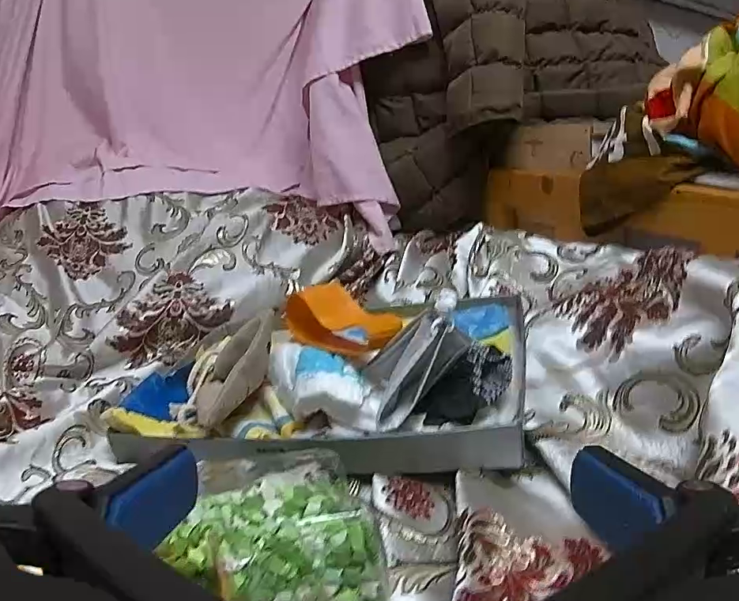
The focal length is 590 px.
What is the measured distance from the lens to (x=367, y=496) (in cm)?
39.6

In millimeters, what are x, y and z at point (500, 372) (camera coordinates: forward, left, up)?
(438, -100, -55)

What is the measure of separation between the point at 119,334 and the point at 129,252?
0.200 metres

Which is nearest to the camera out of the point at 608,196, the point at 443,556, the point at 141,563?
the point at 141,563

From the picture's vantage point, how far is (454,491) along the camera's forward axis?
15.76 inches

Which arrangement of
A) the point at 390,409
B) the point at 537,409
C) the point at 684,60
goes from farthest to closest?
the point at 684,60 → the point at 537,409 → the point at 390,409

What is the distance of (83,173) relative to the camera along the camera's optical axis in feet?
3.238

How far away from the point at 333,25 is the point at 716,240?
77.4 cm

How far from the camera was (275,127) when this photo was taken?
1214mm

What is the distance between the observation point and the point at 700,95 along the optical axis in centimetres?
52.1

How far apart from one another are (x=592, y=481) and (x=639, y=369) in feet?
1.070

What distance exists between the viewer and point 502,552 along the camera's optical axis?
296mm

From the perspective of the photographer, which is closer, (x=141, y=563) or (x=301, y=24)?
(x=141, y=563)

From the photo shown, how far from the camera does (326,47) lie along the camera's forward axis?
98.8 cm

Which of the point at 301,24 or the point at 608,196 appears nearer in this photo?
the point at 608,196

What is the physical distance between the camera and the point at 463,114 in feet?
2.764

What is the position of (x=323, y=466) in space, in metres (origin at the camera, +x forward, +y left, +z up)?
(0.375, 0.030, -0.109)

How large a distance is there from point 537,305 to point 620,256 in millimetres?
104

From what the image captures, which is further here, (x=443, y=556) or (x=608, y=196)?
(x=608, y=196)

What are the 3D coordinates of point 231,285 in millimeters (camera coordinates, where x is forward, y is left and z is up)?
(789, 189, 21)

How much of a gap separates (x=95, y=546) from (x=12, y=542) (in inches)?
0.84

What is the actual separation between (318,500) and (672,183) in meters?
0.478

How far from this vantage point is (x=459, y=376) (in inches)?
16.34
